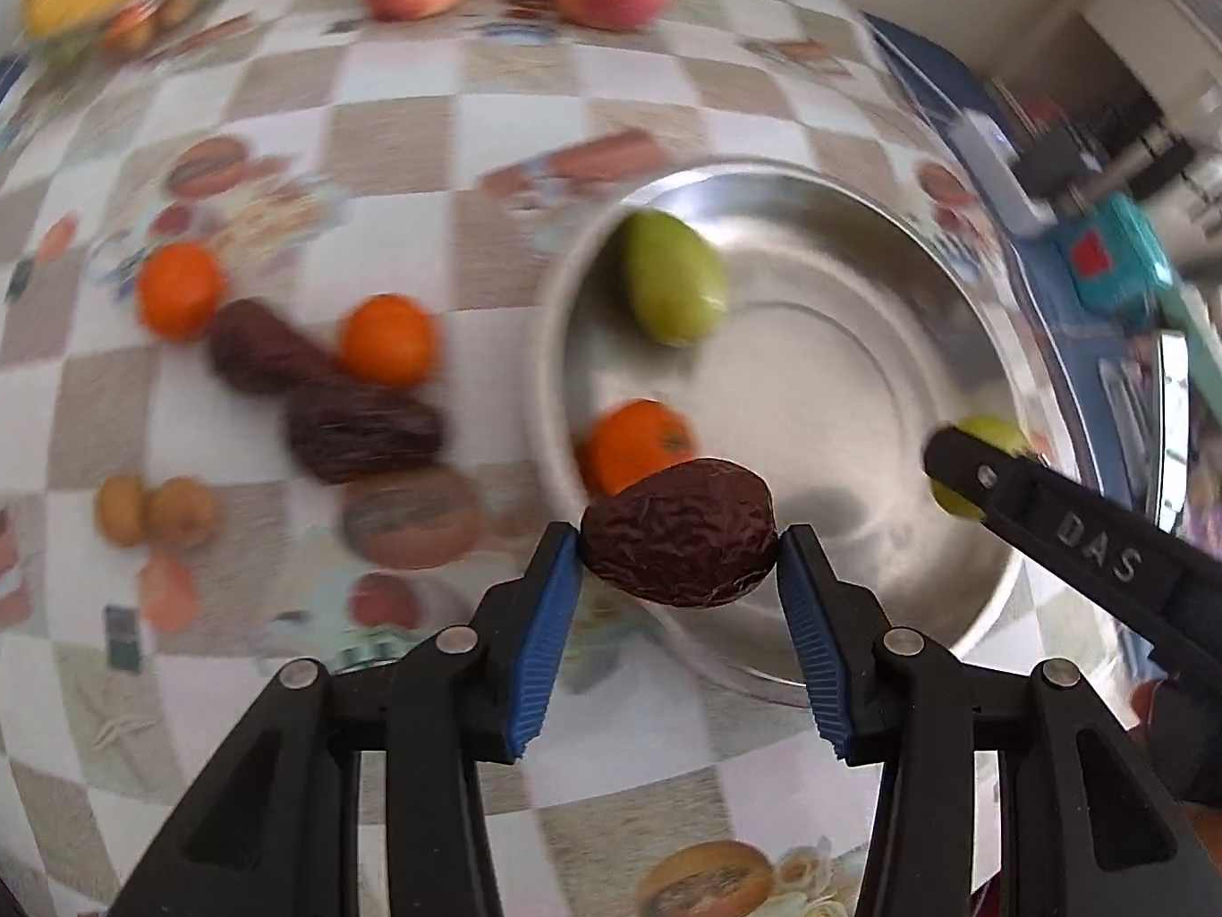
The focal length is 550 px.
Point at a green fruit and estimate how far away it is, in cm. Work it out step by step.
Position in the image: (675, 280)
Edges: (675, 217), (675, 345)
Size in pixels = 345 − 217 = 128 px
True size ≈ 4.9 cm
Distance from the camera = focal length × true size ÷ size in pixels = 550 × 4.9 ÷ 128 = 21.1 cm
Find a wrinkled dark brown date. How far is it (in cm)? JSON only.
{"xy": [348, 429], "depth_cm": 13.9}
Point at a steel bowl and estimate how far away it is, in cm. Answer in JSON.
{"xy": [850, 344], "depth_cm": 25.4}
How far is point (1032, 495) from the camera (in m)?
0.09
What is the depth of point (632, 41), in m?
0.29
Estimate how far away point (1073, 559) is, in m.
0.08
